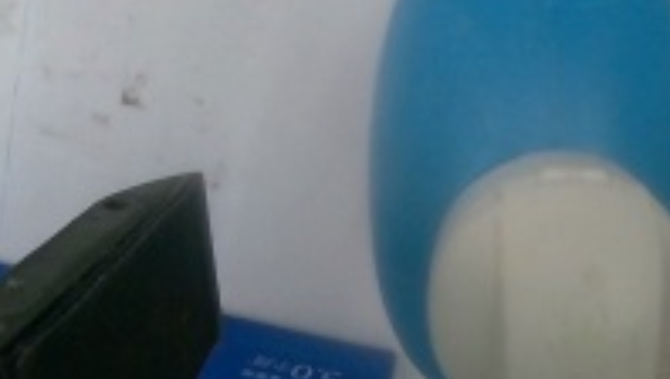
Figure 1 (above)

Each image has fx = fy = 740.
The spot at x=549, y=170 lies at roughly 3.2 inches from the camera.
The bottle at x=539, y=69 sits 3.7 inches from the camera.
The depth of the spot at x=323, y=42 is 10.4 inches.
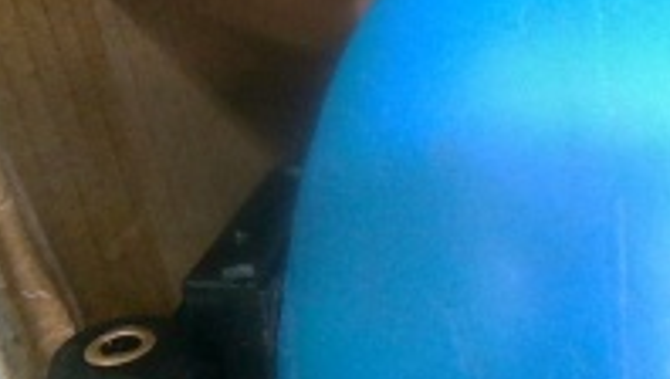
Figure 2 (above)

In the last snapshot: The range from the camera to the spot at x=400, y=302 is 2.7 inches.
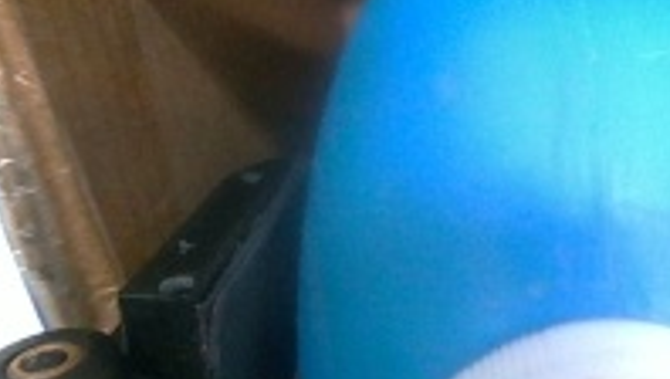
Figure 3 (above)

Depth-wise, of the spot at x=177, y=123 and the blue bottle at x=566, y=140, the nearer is the blue bottle at x=566, y=140.
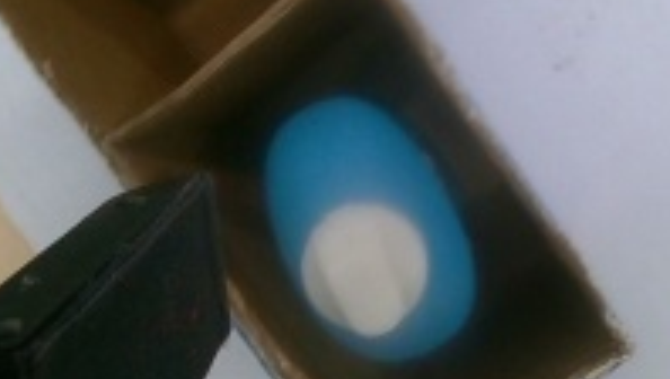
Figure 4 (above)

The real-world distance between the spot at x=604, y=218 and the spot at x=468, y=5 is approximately 5.2 inches.
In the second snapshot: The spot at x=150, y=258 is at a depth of 3.4 inches.
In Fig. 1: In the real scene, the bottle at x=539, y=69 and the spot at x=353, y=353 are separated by 8.4 inches, point to point.
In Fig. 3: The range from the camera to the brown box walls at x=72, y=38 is 3.4 inches.
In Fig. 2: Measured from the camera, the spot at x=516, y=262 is 2.6 inches away.
